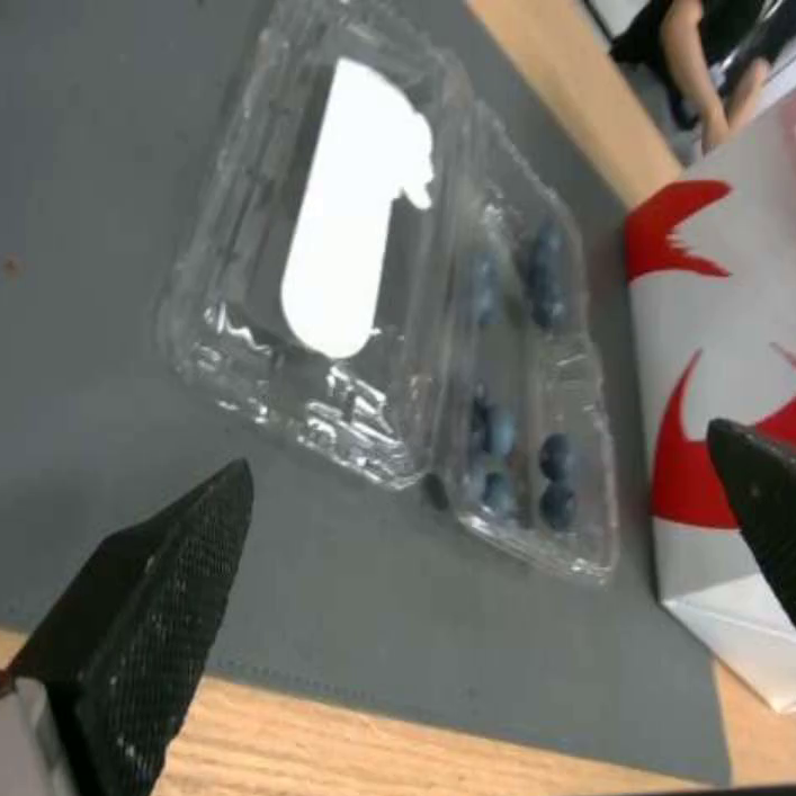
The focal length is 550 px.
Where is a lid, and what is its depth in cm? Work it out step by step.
Pixel: (342, 248)
Opposite edges: (206, 183), (446, 267)
Size in pixels = √((446 - 206)² + (267 - 183)²) = 254 px
True size ≈ 10.3 cm
Distance = focal length × true size / size in pixels = 550 × 10.3 / 254 = 22.3 cm
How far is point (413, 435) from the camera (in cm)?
21.1
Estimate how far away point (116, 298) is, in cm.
16.8
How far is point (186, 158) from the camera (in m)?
0.201
